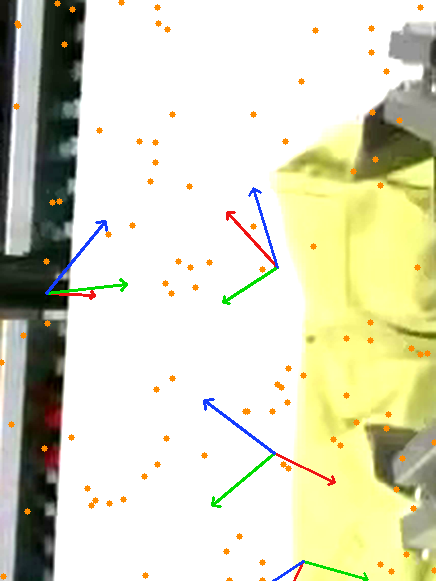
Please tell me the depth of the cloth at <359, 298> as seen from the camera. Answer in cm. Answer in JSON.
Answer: {"value_cm": 31.7}
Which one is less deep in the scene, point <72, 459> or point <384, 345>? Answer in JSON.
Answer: {"value": "point <384, 345>"}
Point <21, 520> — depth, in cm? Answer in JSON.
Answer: {"value_cm": 137.0}
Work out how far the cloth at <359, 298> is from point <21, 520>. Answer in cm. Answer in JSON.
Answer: {"value_cm": 124.3}
